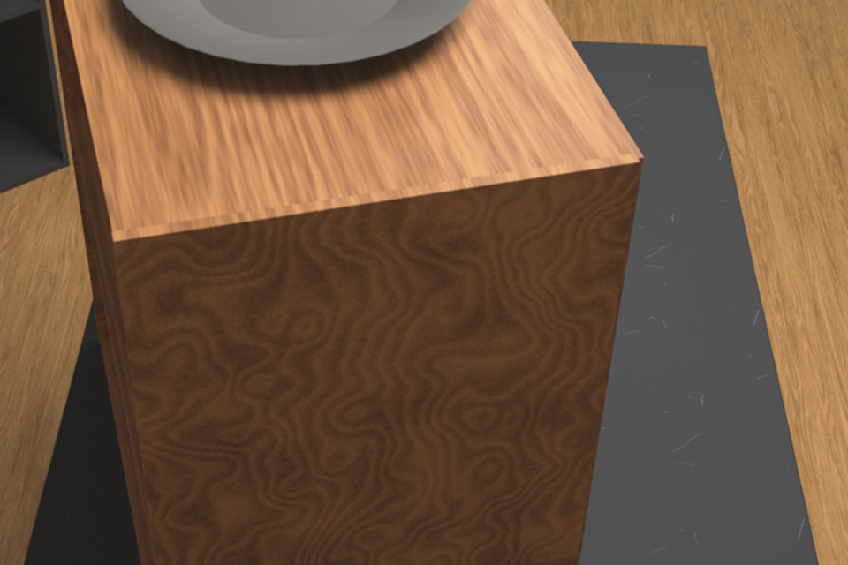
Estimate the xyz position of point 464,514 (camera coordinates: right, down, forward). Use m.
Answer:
(0.024, 0.137, 0.918)

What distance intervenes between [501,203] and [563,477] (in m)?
0.225

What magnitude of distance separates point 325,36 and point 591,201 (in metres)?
0.176

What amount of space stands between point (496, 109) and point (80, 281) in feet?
5.682

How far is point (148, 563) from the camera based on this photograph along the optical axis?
4.096ft

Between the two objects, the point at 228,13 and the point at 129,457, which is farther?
the point at 129,457

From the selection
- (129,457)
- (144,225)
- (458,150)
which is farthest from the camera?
(129,457)

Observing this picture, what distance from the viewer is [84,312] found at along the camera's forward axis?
2380 millimetres

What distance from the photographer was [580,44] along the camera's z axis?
1.853m

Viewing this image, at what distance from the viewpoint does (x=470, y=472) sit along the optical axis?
2.932 feet

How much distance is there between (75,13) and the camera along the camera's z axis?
0.856 metres

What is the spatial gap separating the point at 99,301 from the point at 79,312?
3.271 feet

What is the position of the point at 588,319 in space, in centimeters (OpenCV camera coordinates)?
(8.9, 2.0, 83.6)

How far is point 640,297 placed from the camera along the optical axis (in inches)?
59.77

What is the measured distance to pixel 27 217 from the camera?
8.345 feet

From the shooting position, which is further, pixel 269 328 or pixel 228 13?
pixel 228 13

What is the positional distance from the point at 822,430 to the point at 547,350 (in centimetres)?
150.2

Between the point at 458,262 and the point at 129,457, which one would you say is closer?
the point at 458,262

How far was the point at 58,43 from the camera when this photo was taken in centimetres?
122.4

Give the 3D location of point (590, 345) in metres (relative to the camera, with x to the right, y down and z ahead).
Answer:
(0.091, 0.035, 0.850)

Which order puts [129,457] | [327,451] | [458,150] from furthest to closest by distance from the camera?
[129,457]
[327,451]
[458,150]

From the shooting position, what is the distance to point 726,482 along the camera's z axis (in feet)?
4.406

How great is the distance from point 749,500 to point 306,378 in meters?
0.639
